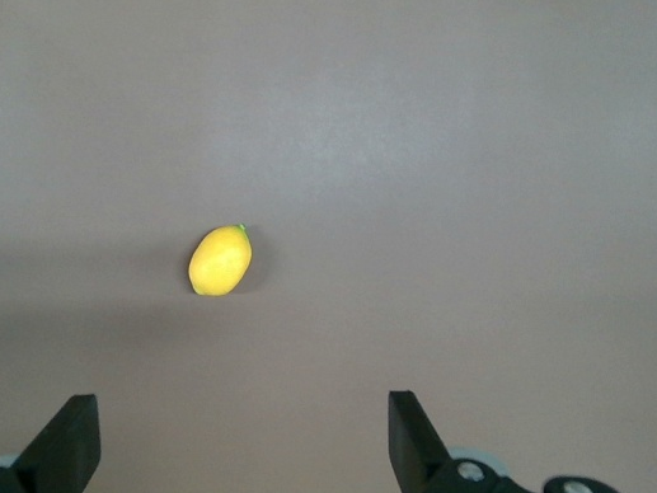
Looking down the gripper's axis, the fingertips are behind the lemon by 0.382m.
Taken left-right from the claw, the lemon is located 0.047m left.
